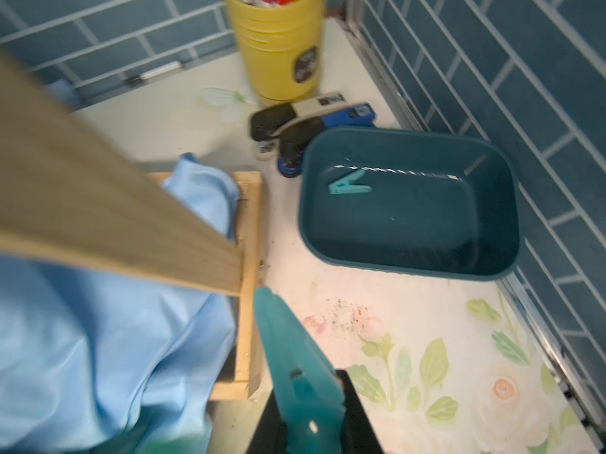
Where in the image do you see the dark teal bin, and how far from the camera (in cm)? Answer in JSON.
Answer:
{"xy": [506, 220], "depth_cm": 31.8}

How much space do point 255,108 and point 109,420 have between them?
42.1cm

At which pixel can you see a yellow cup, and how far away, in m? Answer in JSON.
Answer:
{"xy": [278, 51], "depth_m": 0.305}

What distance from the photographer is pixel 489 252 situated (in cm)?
32.8

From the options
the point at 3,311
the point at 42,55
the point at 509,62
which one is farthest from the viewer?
the point at 42,55

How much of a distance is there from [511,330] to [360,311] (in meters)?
0.19

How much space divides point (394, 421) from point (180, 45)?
0.62 meters

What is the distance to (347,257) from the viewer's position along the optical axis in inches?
13.42

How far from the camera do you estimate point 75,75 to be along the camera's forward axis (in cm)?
42.9

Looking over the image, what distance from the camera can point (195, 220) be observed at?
0.593 feet

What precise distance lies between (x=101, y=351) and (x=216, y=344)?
11.0cm

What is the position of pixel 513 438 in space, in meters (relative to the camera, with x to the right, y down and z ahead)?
(0.239, 0.225, 0.281)

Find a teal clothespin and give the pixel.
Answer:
(294, 361)

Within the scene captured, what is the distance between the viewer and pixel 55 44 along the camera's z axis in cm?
38.7

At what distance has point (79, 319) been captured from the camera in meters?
0.25

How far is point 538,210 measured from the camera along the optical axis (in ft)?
1.01

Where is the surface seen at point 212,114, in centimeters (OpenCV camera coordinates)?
(-15.0, -17.3, 43.1)

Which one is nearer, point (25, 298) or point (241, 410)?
point (25, 298)

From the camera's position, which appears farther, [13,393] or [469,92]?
[469,92]

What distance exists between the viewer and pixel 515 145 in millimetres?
311
